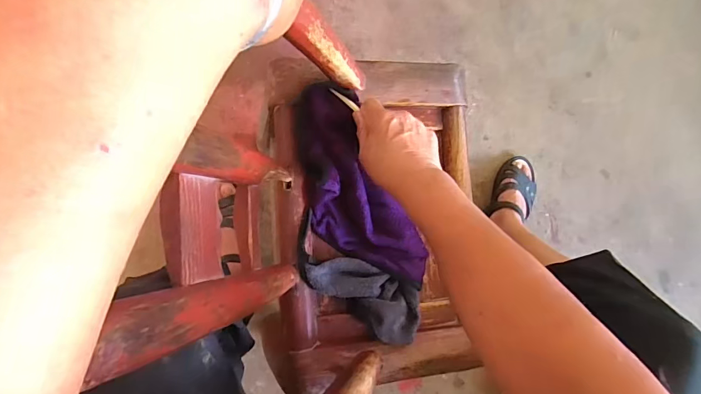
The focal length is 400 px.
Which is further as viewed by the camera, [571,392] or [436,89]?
[436,89]

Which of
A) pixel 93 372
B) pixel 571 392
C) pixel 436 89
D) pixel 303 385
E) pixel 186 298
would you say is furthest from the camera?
pixel 436 89

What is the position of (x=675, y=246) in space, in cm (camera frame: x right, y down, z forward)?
(75.4, 11.4, 91.7)

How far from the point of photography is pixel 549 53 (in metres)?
0.891

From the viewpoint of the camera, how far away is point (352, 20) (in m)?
0.806

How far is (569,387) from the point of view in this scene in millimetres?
235

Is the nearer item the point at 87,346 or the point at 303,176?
the point at 87,346

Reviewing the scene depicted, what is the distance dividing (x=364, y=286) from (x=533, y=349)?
0.218 m

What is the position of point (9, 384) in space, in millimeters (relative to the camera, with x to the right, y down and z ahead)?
(-67, 37, 78)

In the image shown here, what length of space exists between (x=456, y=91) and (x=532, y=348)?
13.49 inches

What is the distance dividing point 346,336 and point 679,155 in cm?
85.9

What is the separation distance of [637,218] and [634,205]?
0.108 ft

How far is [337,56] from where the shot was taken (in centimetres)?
37.6

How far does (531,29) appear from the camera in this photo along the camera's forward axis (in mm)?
883

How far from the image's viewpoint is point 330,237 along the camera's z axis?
1.535 ft

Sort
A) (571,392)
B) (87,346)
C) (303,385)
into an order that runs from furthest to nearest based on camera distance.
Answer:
(303,385)
(571,392)
(87,346)

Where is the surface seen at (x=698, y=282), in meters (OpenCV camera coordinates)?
(0.811, 0.201, 0.920)

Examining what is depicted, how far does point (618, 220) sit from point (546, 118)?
0.959 ft

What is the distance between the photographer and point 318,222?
0.467m

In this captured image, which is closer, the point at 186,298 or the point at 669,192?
the point at 186,298

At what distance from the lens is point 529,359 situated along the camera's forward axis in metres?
0.263

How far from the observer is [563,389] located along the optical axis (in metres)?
0.238

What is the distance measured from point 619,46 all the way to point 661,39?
13.5 cm
